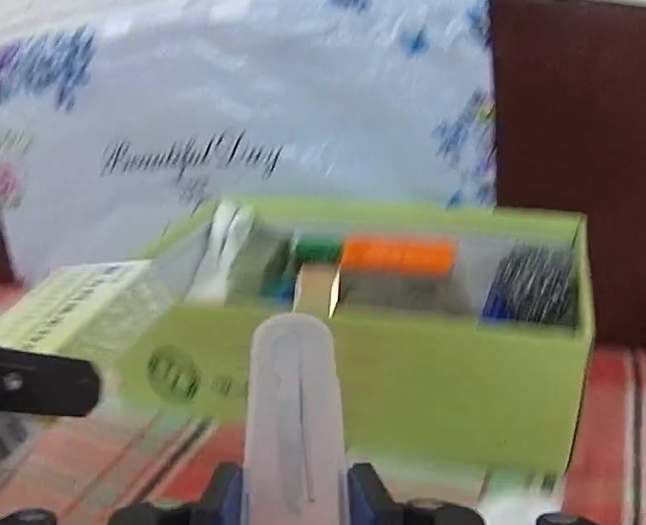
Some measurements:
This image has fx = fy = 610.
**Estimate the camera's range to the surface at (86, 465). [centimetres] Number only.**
33.1

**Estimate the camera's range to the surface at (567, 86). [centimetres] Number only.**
37.2

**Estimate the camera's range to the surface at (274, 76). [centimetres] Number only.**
44.0

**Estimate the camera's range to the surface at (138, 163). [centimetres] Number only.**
50.8

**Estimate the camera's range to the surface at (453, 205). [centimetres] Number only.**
42.8

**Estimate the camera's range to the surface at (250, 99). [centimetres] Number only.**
45.2

